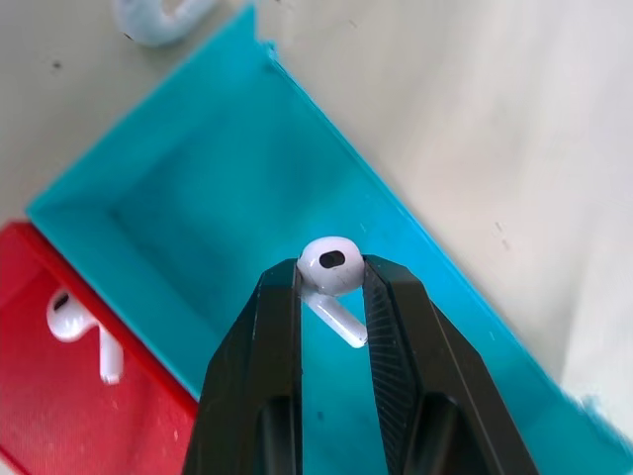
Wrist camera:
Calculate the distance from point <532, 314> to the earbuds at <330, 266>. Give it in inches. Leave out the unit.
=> 5.9
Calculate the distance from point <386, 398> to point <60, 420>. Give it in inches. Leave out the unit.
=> 6.8
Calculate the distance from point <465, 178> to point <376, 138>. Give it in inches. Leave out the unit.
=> 1.9
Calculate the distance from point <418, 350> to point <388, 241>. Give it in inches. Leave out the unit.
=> 5.0
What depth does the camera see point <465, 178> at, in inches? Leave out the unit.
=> 7.6
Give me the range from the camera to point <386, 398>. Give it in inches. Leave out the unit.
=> 2.9
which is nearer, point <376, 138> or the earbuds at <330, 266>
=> earbuds at <330, 266>
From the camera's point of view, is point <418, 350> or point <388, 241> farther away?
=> point <388, 241>
